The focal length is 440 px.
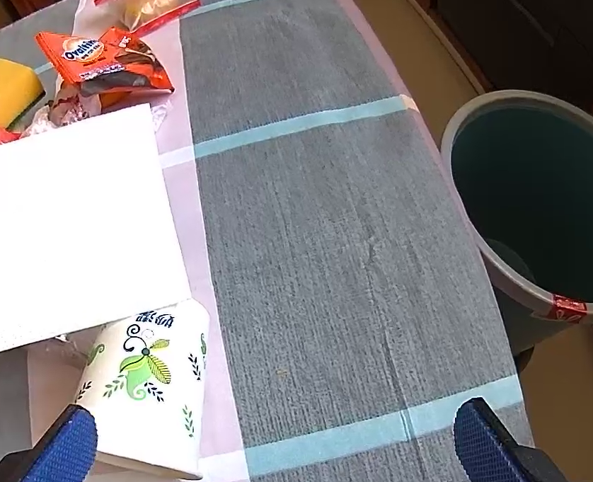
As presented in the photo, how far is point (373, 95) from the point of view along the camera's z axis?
314mm

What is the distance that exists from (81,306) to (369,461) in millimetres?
157

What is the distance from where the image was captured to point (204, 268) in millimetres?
253

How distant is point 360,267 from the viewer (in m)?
0.245

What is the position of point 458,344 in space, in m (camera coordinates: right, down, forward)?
(0.087, 0.053, 0.217)

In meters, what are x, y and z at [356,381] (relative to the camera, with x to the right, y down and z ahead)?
(0.031, 0.072, 0.213)

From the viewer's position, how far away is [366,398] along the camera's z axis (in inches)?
8.21

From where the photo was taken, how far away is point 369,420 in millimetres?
203

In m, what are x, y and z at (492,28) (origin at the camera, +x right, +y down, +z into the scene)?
(0.410, -0.453, 0.772)

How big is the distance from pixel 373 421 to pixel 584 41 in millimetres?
640

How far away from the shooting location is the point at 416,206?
0.261 meters

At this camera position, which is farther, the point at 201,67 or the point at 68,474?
the point at 201,67

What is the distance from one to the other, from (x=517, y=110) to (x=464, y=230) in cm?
22.3

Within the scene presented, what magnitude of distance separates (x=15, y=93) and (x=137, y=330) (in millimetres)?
220

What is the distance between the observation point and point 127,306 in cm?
18.2

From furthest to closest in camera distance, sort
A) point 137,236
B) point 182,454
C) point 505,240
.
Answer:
point 505,240
point 137,236
point 182,454

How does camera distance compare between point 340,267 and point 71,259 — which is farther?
point 340,267

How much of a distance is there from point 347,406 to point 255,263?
9.6 centimetres

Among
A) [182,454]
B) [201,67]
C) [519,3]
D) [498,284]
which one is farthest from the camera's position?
[519,3]

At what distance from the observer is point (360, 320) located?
0.230 m

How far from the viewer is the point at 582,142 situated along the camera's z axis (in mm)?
381

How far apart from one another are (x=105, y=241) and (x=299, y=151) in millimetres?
146

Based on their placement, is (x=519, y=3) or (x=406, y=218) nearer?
(x=406, y=218)
